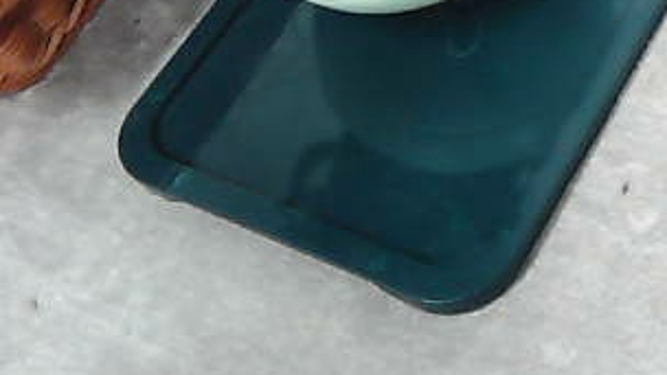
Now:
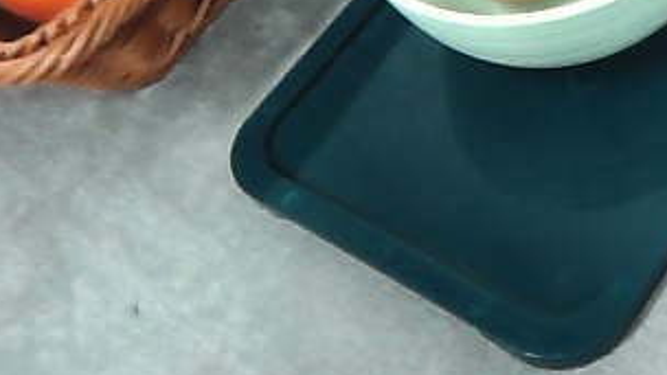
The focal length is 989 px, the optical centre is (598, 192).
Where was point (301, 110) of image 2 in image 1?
[186, 96]
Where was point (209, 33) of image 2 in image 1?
[87, 31]
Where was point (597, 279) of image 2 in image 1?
[487, 226]
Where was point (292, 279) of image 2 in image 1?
[190, 258]
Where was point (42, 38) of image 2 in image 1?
out of view
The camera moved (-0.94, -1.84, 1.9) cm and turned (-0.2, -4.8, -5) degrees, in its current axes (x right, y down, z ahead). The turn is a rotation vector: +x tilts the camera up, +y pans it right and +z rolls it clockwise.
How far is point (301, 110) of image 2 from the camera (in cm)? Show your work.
In image 1: (186, 96)
Lens distortion: small
Without the rotation = (186, 96) rotated by (0.2, 4.8, 5) degrees = (290, 65)
Disparity in y = 65 − 110 = -45 px
Pixels from centre = 65 − 192 = -127 px
Depth = (focal length × move down − pixels from centre × move ahead) ÷ disparity = (989 × (-1.84) − (-127) × 1.9) ÷ (-45) = (-1819.76 − (-241.3)) ÷ (-45) = -1578.46 ÷ (-45) = 35.1 cm
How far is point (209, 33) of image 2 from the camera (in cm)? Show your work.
In image 1: (87, 31)
Lens distortion: small
Without the rotation = (87, 31) rotated by (0.2, 4.8, 5) degrees = (203, -5)
Disparity in y = -5 − 33 = -38 px
Pixels from centre = -5 − 192 = -197 px
Depth = (focal length × move down − pixels from centre × move ahead) ÷ disparity = (989 × (-1.84) − (-197) × 1.9) ÷ (-38) = (-1819.76 − (-374.3)) ÷ (-38) = -1445.46 ÷ (-38) = 38.0 cm
